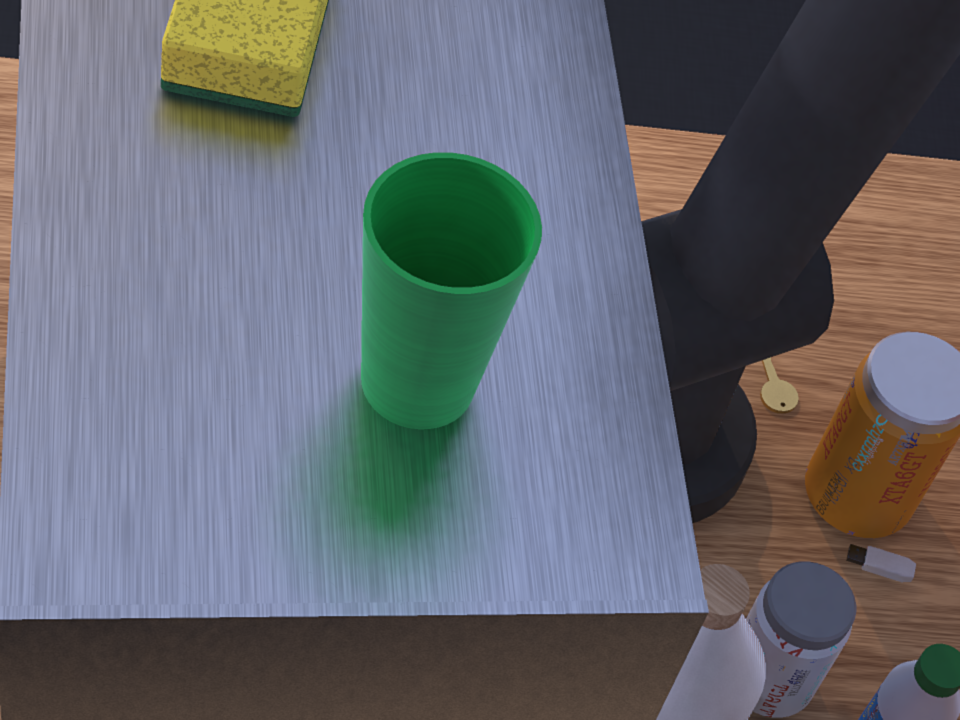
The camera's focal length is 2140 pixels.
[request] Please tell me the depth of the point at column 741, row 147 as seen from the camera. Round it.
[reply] Maybe 1.2 m.
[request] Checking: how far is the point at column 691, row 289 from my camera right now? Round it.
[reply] 1.3 m, roughly.
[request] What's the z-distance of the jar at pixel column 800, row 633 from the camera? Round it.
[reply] 1.3 m.
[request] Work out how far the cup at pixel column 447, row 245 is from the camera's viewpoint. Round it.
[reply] 0.9 m.
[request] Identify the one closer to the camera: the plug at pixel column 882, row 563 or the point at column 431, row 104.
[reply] The point at column 431, row 104, I think.
